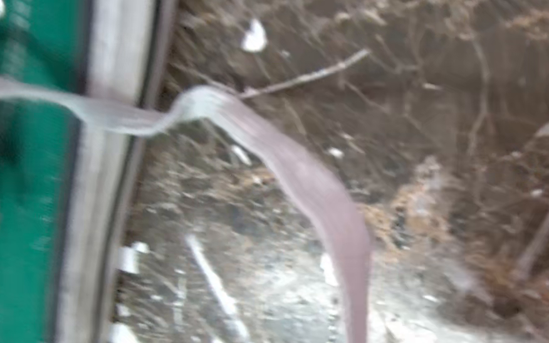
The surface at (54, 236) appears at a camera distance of 15.8 cm.
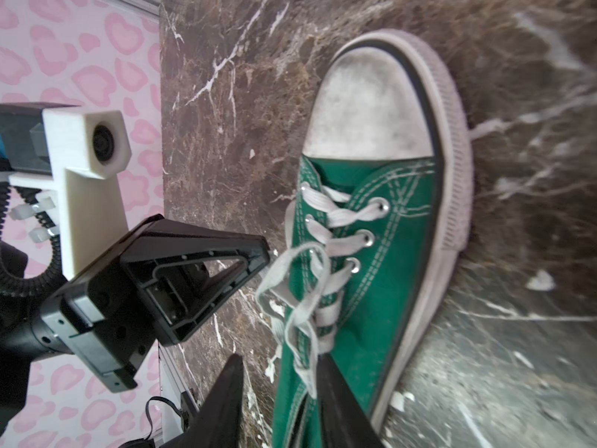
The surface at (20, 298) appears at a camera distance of 14.9 cm.
